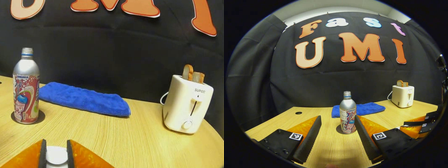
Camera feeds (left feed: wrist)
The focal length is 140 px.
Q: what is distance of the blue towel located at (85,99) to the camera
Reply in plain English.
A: Measured from the camera, the blue towel located at (85,99) is 44 centimeters away.
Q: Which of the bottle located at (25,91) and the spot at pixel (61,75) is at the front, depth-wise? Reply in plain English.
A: Depth-wise, of the bottle located at (25,91) and the spot at pixel (61,75), the nearer is the bottle located at (25,91).
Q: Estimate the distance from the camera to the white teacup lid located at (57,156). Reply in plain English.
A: Judging by eye, the white teacup lid located at (57,156) is 10 centimeters from the camera.
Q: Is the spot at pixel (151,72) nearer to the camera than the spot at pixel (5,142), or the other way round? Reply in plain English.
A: In the comparison between the spot at pixel (5,142) and the spot at pixel (151,72), the closer to the camera is the spot at pixel (5,142).
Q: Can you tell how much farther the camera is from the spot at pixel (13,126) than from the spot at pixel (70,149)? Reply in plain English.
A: Taking the spot at pixel (70,149) as the reference, the spot at pixel (13,126) is farther away by 11 centimeters.
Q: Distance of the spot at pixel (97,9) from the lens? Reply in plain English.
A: In camera coordinates, the spot at pixel (97,9) has a depth of 46 centimeters.
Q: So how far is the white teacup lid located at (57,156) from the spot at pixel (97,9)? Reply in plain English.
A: The 3D distance between the white teacup lid located at (57,156) and the spot at pixel (97,9) comes to 54 centimeters.
